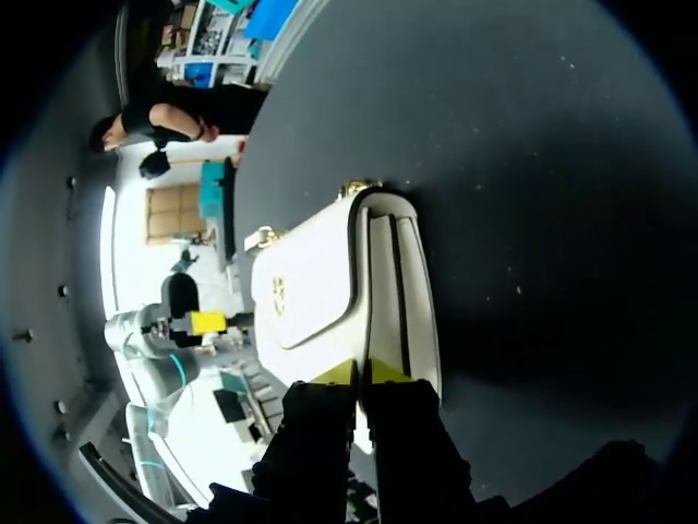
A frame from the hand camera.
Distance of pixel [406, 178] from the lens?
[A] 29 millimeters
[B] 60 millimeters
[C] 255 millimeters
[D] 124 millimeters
D
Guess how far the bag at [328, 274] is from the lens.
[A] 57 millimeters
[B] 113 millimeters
B
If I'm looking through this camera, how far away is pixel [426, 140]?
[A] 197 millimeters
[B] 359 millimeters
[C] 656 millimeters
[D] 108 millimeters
D
